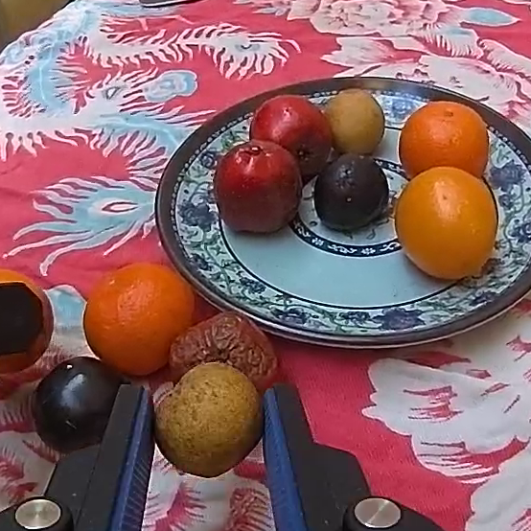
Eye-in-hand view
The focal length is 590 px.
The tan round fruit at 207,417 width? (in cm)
2.3 cm

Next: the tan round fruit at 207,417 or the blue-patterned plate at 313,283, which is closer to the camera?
the tan round fruit

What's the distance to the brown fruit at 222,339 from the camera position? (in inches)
6.0 in

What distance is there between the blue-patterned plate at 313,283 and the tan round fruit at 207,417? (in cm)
8.8 cm

